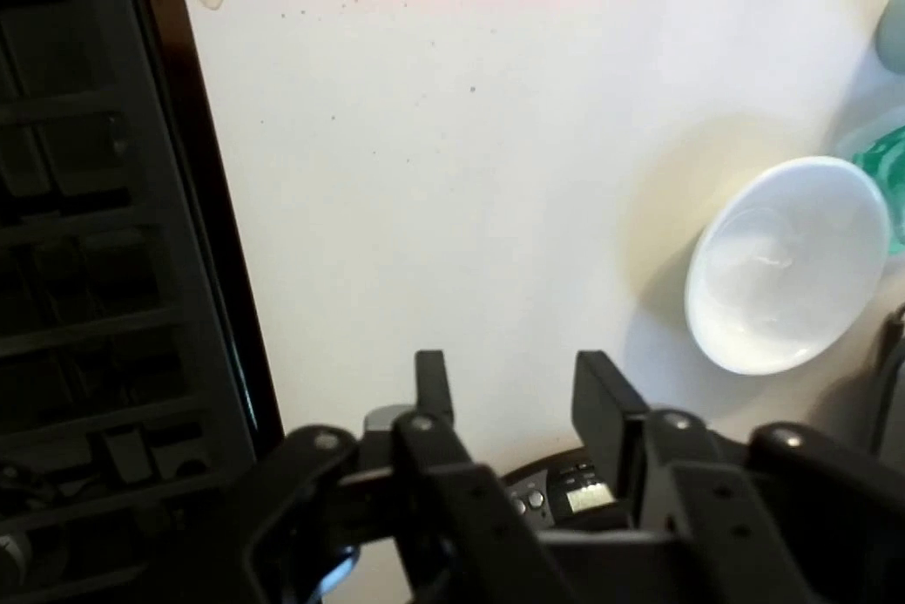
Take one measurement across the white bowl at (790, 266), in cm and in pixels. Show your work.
Physical size ≈ 13.5 cm
Opposite edges: (707, 358), (867, 174)
Apparent size = √((867 − 707)² + (358 − 174)²) = 244 px
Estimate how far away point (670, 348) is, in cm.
42.6
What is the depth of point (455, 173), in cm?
35.2
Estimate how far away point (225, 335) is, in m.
0.349
